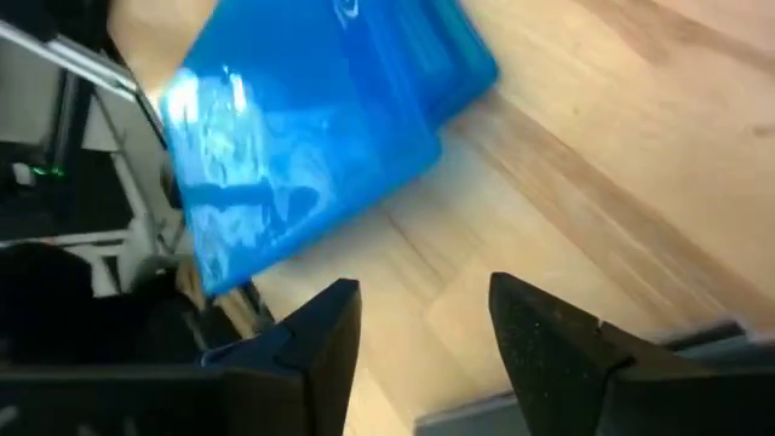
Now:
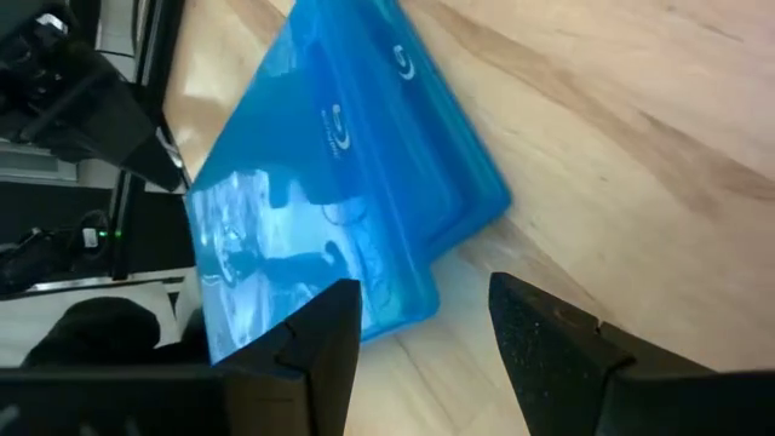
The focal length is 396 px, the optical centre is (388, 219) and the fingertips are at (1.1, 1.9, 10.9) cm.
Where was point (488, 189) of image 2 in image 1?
[476, 62]
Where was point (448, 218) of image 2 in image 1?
[443, 86]
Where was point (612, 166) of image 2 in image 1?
[585, 31]
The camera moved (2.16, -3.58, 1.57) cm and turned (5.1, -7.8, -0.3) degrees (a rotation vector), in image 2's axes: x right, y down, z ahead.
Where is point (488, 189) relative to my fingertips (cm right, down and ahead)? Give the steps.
Match in image 1: (476, 62)
Lens distortion: small
Without the rotation = (476, 62) rotated by (-5.1, 7.8, 0.3) degrees = (532, 97)
Disparity in y = 97 − 189 = -92 px
Pixels from centre = 97 − 219 = -122 px
Depth = (focal length × move down − pixels from centre × move ahead) / disparity = (396 × (-3.58) − (-122) × 1.57) / (-92) = (-1417.68 − (-191.54)) / (-92) = -1226.14 / (-92) = 13.3 cm
Right of the camera = (x − centre x) × depth / focal length = (488 − 388) × 13.3 / 396 = 3.4 cm
Down from the camera = (y − centre y) × depth / focal length = (189 − 219) × 13.3 / 396 = -1.0 cm
Offset = (right, down, depth) − fingertips = (3.4, -1.0, 13.3) − (1.1, 1.9, 10.9) = (2.3, -2.9, 2.4) cm
Is that point where the fingertips would close? no
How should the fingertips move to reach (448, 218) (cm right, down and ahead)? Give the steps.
Match in image 1: (443, 86)
Lens distortion: small
Without the rotation = (443, 86) rotated by (-5.1, 7.8, 0.3) degrees = (498, 121)
Disparity in y = 121 − 218 = -97 px
Pixels from centre = 121 − 219 = -98 px
Depth = (focal length × move down − pixels from centre × move ahead) / disparity = (396 × (-3.58) − (-98) × 1.57) / (-97) = (-1417.68 − (-153.86)) / (-97) = -1263.82 / (-97) = 13.0 cm
Right of the camera = (x − centre x) × depth / focal length = (448 − 388) × 13.0 / 396 = 2.0 cm
Down from the camera = (y − centre y) × depth / focal length = (218 − 219) × 13.0 / 396 = 0.0 cm
Offset = (right, down, depth) − fingertips = (2.0, 0.0, 13.0) − (1.1, 1.9, 10.9) = (0.9, -1.9, 2.1) cm
Is that point where the fingertips would close? no
